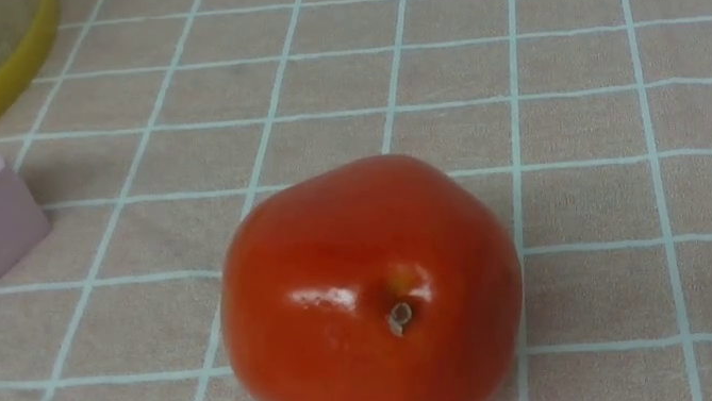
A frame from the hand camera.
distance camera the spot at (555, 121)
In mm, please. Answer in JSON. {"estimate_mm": 361}
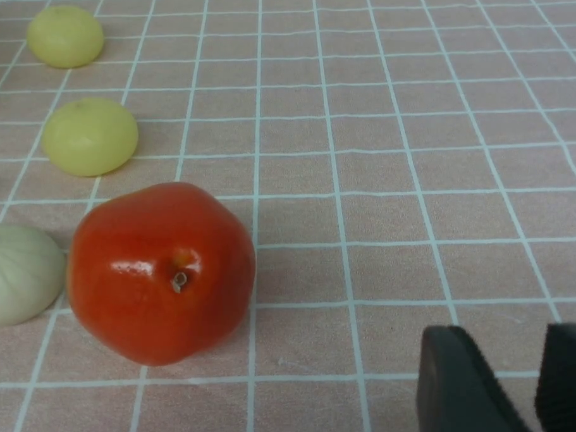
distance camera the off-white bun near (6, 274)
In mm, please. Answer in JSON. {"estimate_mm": 262}
